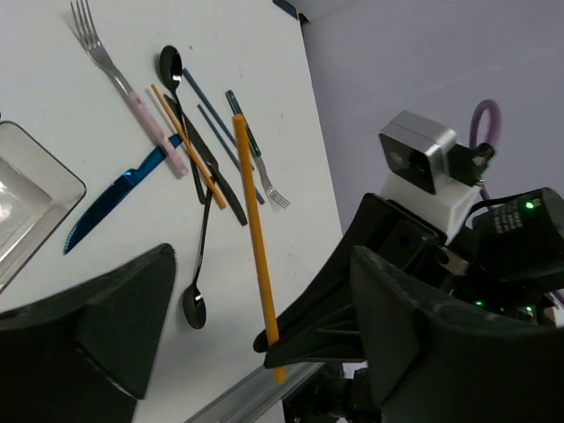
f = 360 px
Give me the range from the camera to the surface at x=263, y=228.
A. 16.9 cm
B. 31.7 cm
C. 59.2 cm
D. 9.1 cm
C.
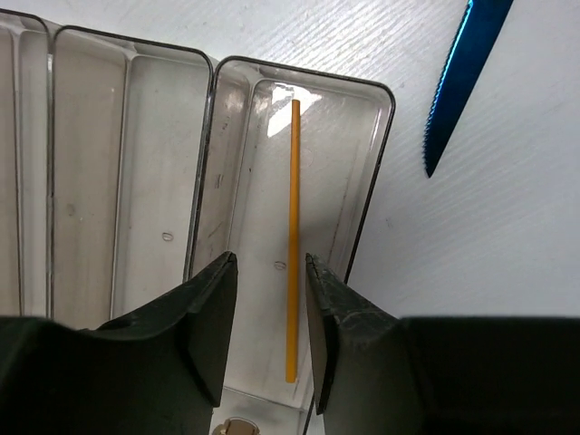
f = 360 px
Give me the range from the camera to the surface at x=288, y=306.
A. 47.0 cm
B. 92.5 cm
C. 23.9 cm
C.
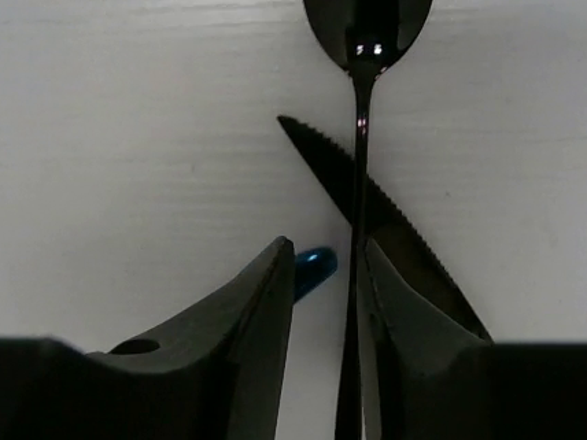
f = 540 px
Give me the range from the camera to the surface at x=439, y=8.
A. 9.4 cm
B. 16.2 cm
B.
